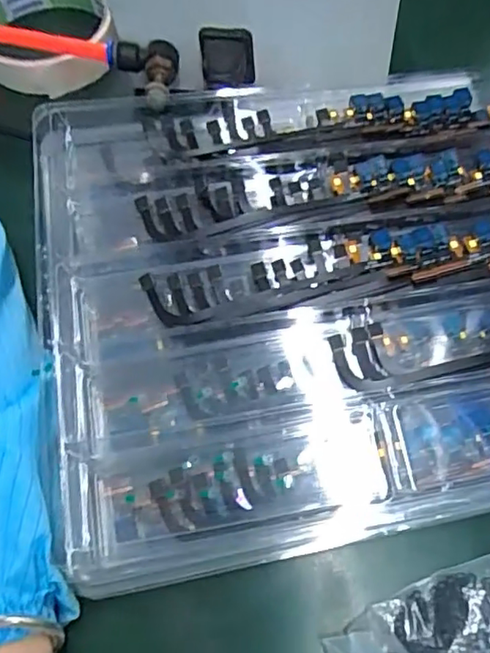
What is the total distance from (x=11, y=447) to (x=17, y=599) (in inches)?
2.13

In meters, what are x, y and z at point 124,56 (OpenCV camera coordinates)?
(-0.064, -0.149, 0.345)

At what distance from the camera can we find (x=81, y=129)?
30.7 cm

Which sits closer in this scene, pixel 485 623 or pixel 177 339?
pixel 485 623

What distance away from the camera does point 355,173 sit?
27.8 cm

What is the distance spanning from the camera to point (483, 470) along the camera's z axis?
225 mm

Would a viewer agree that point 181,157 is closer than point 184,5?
Yes

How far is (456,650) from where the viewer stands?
0.202 meters

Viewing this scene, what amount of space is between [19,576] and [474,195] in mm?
251

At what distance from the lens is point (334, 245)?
0.865 ft

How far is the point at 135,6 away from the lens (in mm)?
357

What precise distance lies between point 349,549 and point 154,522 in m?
0.085

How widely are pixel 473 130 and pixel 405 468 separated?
6.93 inches

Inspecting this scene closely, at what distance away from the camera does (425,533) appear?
0.240 metres

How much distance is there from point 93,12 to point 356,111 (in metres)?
0.217

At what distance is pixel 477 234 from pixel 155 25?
0.788ft

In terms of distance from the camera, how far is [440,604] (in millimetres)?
220

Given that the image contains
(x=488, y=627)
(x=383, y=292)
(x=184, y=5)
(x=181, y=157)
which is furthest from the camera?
(x=184, y=5)

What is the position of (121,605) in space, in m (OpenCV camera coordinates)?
(-0.049, 0.116, 0.236)

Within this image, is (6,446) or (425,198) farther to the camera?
(425,198)

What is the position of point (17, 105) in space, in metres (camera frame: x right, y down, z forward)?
(-0.140, -0.138, 0.400)

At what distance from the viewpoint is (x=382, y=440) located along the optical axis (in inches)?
9.07

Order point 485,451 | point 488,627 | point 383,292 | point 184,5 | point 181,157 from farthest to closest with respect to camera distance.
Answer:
point 184,5 → point 181,157 → point 383,292 → point 485,451 → point 488,627
